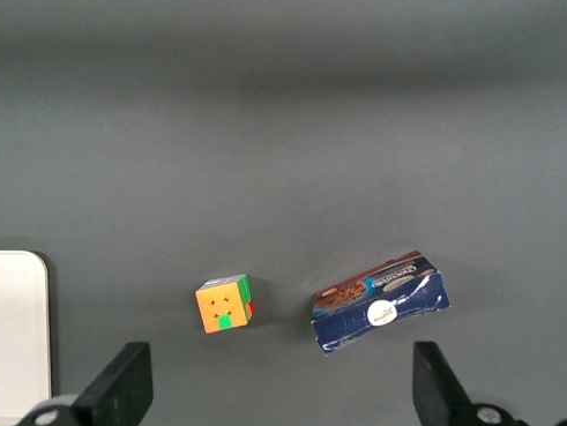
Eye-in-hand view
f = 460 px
Length of the straight line joining the point at [485, 389] and the point at [322, 45]? (Unit: centimetres) Just the number. 52.9
Length of the straight line joining the point at [96, 226] and the point at [283, 19]? (Unit: centimetres) Just the number. 38.2
Length of the straight line joining the point at [276, 387] and the point at [62, 241]? (Unit: centimetres) Just the number. 35.9
Estimate the camera's range to the point at [96, 226]. (Unit: centimetres) Just the number. 65.1
For this image, determine the depth of the point at [62, 241]. (Unit: centimetres) Just the number. 65.7
Work out how far the point at [276, 387] is from the camera's viewpoint. (Unit: centimetres) Just the number. 65.2
Does the gap between the lens and the point at [267, 411] exceed 40 cm? Yes
